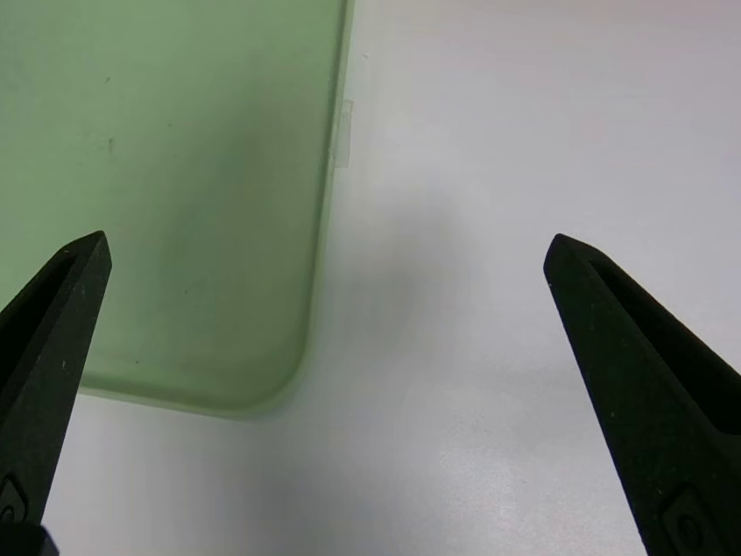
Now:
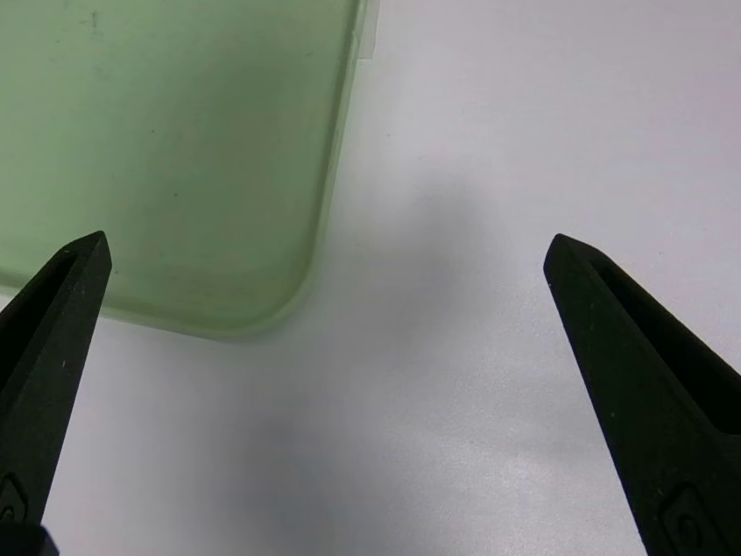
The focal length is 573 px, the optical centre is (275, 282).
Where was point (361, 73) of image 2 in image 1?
[338, 178]
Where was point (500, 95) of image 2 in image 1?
[458, 190]
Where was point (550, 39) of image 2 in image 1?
[497, 140]
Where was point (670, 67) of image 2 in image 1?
[601, 159]
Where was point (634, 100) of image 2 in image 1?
[573, 189]
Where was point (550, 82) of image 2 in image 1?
[500, 178]
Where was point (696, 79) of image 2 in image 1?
[624, 168]
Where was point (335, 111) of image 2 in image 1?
[318, 212]
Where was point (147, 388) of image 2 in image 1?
[168, 463]
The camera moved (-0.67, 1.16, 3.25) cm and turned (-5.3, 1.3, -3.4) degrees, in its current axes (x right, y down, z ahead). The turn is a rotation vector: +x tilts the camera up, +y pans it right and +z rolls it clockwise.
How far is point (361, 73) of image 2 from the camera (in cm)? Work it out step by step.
Same point in image 1: (338, 178)
Lens distortion: small
With the camera's turn undone = (338, 178) rotated by (5.3, -1.3, 3.4) degrees = (334, 126)
Shift in y = 126 - 73 = 53 px
Pixels from centre = 126 - 282 = -156 px
Depth = (focal length * move down - pixels from centre * move ahead) / shift = (573 * 1.16 - (-156) * 3.25) / 53 = (664.68 - (-507)) / 53 = 1171.68 / 53 = 22.1 cm
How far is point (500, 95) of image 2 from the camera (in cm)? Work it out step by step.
Same point in image 1: (458, 190)
Lens distortion: small
With the camera's turn undone = (458, 190) rotated by (5.3, -1.3, 3.4) degrees = (454, 146)
Shift in y = 146 - 95 = 51 px
Pixels from centre = 146 - 282 = -136 px
Depth = (focal length * move down - pixels from centre * move ahead) / shift = (573 * 1.16 - (-136) * 3.25) / 51 = (664.68 - (-442)) / 51 = 1106.68 / 51 = 21.7 cm
